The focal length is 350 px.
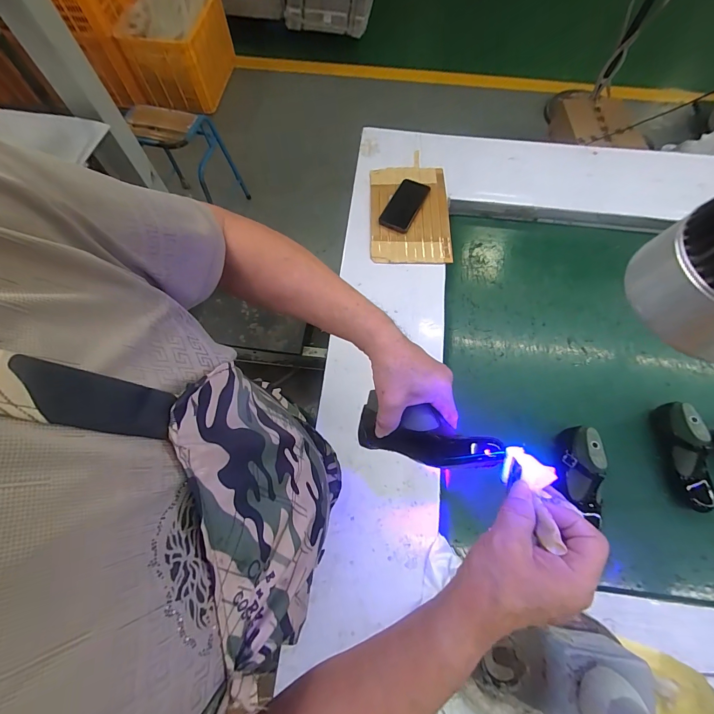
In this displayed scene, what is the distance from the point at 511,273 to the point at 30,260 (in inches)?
36.55

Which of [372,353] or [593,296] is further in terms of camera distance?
[593,296]

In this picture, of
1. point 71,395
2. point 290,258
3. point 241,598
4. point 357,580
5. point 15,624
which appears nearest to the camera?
point 15,624

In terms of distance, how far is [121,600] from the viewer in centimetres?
16.5

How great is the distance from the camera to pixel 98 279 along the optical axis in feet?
0.678

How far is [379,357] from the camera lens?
15.17 inches

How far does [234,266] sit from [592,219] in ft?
3.314

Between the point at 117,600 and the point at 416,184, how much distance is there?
1.005 m

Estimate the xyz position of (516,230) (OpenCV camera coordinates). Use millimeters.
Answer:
(437, -346, 960)

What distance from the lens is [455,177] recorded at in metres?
1.070

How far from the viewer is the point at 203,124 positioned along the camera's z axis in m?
1.649

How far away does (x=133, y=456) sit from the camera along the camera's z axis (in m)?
0.179

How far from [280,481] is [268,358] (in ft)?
3.832

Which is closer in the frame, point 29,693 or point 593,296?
point 29,693

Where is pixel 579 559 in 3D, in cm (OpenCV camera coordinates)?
(16.2, 14.7, 25.5)

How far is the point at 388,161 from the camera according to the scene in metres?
1.020

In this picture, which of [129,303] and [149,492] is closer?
[149,492]

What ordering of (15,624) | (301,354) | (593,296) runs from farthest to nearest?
(301,354) → (593,296) → (15,624)

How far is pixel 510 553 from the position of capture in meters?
0.257

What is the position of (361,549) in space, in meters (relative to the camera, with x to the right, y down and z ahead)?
(0.008, 0.339, 0.618)

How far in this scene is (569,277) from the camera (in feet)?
2.946

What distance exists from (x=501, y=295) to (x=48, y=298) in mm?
878

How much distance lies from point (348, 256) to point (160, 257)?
2.009 ft
